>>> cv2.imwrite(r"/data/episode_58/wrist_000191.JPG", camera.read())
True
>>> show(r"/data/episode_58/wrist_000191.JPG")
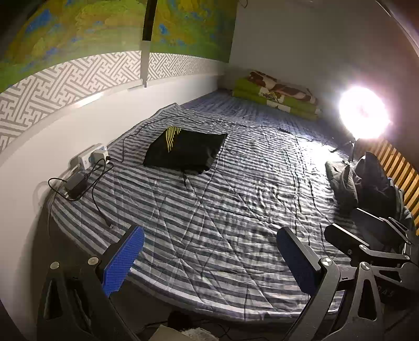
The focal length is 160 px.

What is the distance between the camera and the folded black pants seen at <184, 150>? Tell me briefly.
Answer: Roughly 53.4 centimeters.
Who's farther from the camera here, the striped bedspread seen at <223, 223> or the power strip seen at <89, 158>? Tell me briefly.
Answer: It would be the power strip.
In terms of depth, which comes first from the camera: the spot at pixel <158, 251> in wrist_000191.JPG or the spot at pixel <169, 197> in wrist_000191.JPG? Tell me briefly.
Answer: That's the spot at pixel <158, 251> in wrist_000191.JPG.
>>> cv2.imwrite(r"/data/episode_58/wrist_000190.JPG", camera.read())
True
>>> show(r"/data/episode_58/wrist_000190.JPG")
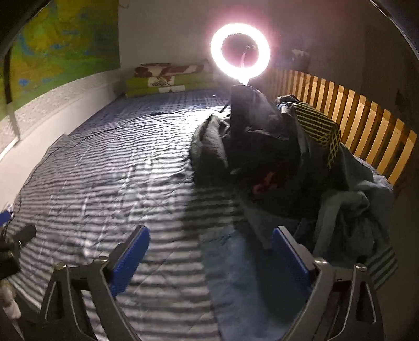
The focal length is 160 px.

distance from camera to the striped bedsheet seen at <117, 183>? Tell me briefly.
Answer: 41.5 centimeters from the camera.
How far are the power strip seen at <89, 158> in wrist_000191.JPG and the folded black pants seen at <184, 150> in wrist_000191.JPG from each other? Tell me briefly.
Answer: About 35.5 centimeters apart.
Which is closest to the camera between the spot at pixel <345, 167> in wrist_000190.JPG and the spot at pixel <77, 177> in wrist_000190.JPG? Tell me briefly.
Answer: The spot at pixel <345, 167> in wrist_000190.JPG is closest.
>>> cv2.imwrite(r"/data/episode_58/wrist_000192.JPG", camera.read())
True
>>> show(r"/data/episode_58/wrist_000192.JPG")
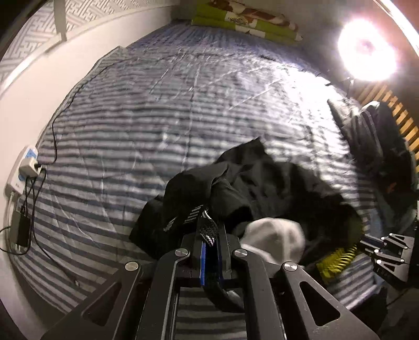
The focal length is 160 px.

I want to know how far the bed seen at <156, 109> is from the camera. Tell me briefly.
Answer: 32.2 centimeters from the camera.
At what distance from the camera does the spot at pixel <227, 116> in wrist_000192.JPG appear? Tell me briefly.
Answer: About 33.5 centimeters.
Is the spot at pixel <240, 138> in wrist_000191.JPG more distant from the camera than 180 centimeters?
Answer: No
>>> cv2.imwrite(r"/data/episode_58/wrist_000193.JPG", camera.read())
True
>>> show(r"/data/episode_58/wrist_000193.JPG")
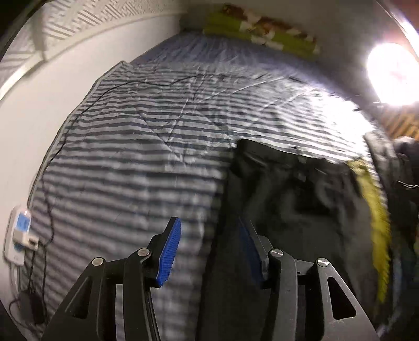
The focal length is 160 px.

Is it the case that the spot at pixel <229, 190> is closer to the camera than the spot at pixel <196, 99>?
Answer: Yes
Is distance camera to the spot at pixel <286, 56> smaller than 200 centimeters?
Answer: Yes
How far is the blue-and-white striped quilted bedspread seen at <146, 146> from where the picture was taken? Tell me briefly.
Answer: About 26.3 centimeters from the camera.
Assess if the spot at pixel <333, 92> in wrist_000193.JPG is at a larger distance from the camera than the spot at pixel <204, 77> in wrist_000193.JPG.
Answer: Yes
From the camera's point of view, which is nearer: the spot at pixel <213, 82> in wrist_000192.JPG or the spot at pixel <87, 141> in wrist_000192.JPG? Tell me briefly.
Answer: It's the spot at pixel <87, 141> in wrist_000192.JPG.
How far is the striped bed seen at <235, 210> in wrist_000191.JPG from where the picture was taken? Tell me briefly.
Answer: Looks like 41.6 centimeters.
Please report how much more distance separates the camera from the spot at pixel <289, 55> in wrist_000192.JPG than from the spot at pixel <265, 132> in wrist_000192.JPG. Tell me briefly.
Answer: I'd say 37.3 centimeters.
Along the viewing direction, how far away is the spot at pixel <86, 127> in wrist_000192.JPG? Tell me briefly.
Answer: It's roughly 28.4 centimeters from the lens.
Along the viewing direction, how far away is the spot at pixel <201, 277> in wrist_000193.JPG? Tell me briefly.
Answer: Roughly 17.3 centimeters.
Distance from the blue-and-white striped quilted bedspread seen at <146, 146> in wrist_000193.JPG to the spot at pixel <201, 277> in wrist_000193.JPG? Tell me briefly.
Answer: Straight line: 22.1 centimeters.
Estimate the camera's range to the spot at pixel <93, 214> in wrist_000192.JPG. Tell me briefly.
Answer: The spot at pixel <93, 214> in wrist_000192.JPG sits about 21.1 centimeters away.
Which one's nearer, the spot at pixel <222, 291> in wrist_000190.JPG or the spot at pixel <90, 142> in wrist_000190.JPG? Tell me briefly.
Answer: The spot at pixel <222, 291> in wrist_000190.JPG is nearer the lens.
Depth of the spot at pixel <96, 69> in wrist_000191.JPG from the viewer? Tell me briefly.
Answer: I'd estimate 33.9 centimeters.
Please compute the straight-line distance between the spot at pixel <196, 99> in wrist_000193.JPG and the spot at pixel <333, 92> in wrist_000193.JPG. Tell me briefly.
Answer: Approximately 67.4 centimeters.
